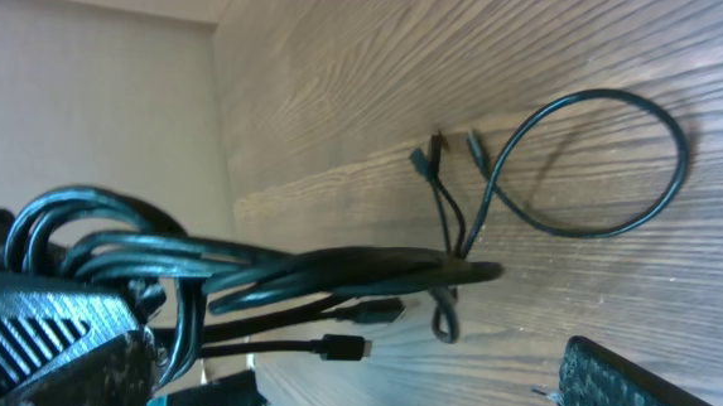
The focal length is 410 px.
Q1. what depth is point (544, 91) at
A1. Approximately 10.5 in.

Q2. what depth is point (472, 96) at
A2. Approximately 12.5 in.

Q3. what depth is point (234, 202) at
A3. Approximately 35.9 in.

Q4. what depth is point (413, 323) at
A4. Approximately 16.3 in.

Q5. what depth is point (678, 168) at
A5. Approximately 8.2 in.

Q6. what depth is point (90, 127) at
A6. Approximately 31.6 in.

